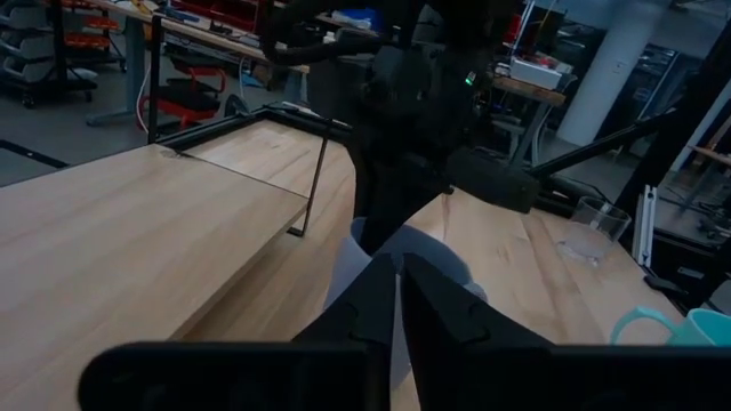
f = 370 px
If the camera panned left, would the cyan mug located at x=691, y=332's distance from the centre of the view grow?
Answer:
yes
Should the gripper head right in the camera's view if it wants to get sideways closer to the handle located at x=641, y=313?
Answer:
yes
